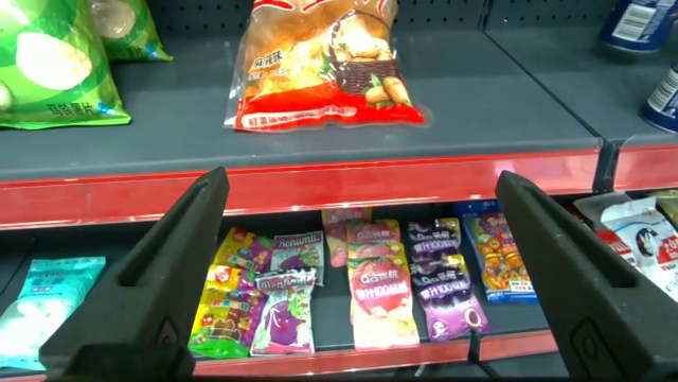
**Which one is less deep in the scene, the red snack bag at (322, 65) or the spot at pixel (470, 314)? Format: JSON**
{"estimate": "red snack bag at (322, 65)"}

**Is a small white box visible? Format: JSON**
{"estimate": false}

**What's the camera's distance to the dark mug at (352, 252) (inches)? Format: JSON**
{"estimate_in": null}

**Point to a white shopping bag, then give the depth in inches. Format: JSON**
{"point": null, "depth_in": null}

